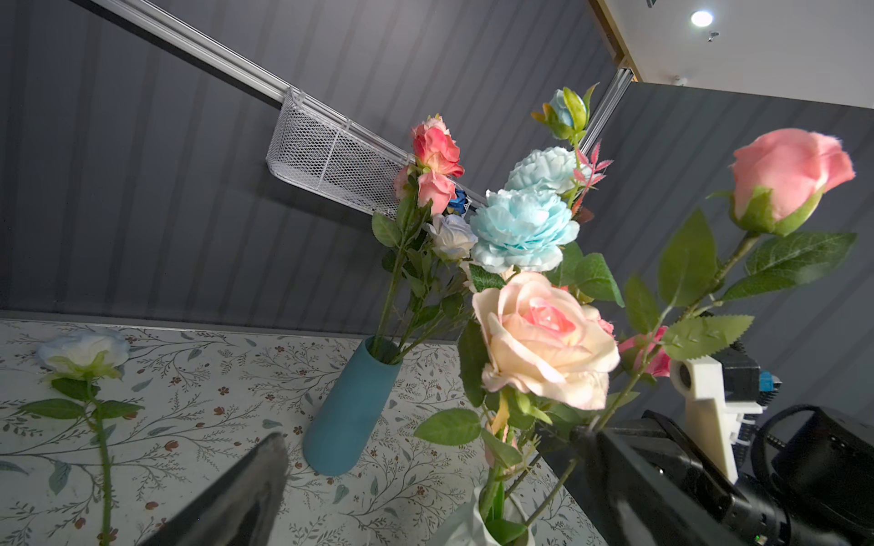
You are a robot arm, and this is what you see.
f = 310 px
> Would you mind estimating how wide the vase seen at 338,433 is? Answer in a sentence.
That'd be about 3 inches.
